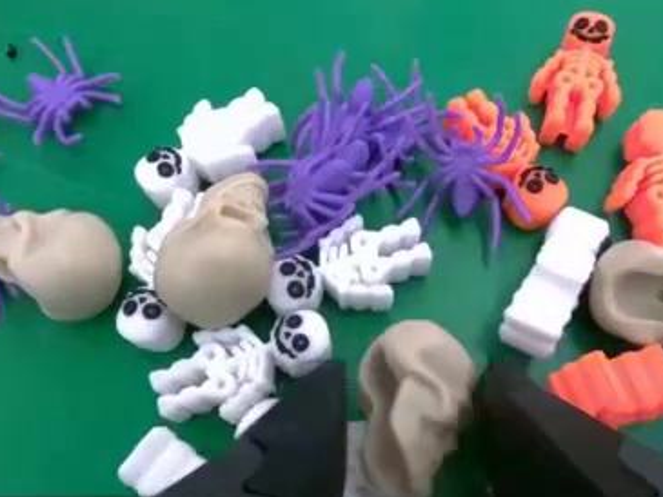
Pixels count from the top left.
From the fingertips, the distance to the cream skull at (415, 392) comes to 0.007 m.
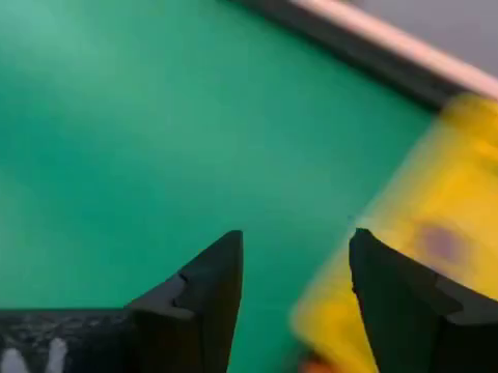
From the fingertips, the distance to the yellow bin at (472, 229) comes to 0.152 m.
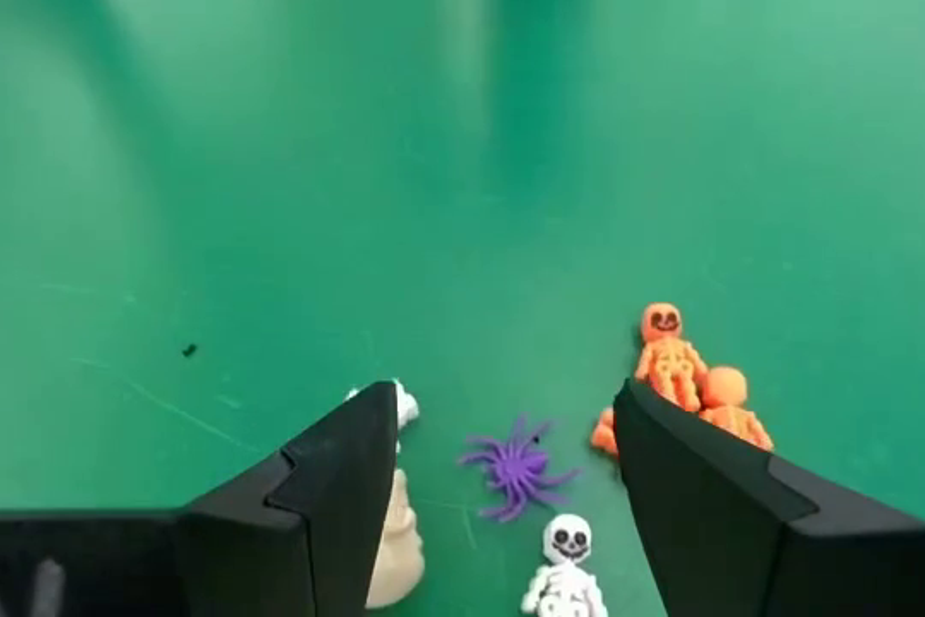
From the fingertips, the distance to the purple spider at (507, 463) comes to 0.066 m.
